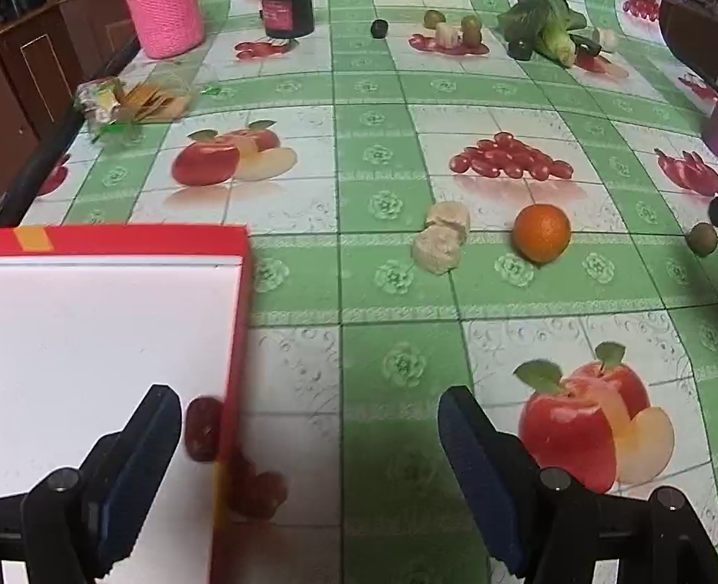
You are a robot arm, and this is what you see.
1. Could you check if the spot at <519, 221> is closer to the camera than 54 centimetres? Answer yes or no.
Yes.
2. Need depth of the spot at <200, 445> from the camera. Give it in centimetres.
16.3 centimetres from the camera.
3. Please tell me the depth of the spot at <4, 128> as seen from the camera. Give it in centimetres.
The depth is 103.7 centimetres.
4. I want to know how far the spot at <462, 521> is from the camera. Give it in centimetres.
15.5 centimetres from the camera.
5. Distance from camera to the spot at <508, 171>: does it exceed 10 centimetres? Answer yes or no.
Yes.
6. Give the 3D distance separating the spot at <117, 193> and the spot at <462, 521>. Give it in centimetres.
28.9 centimetres
